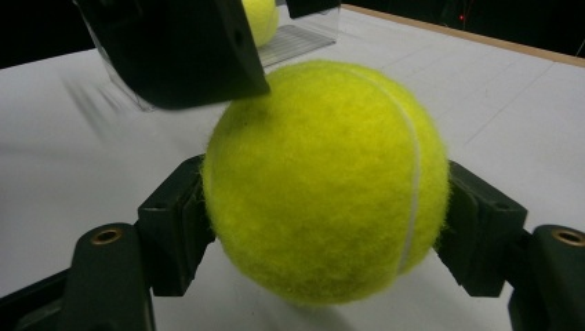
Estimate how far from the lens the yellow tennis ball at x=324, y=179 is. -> 0.049 m
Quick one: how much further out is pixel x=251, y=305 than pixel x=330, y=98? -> 0.078 m
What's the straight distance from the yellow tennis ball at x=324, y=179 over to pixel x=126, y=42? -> 0.036 m
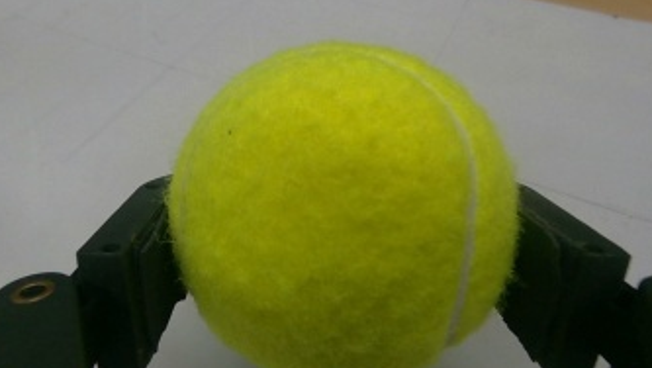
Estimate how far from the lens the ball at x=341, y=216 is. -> 0.051 m
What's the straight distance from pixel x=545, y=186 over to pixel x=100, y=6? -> 0.269 m
